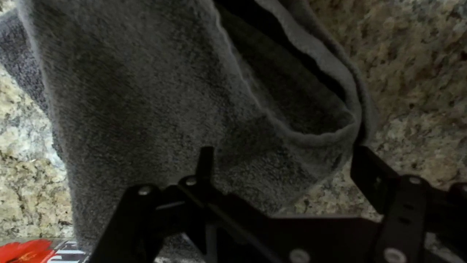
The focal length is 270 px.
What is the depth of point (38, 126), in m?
0.23
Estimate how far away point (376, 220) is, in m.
0.23
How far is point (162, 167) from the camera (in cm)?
17.2
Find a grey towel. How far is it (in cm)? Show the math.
Pixel: (177, 76)
Edge pixels: (54, 125), (352, 65)
Size in pixels = √((352 - 54)² + (125 - 65)²) = 304 px
Physical size ≈ 17.2 cm
Depth = focal length · physical size / size in pixels = 270 · 17.2 / 304 = 15.3 cm
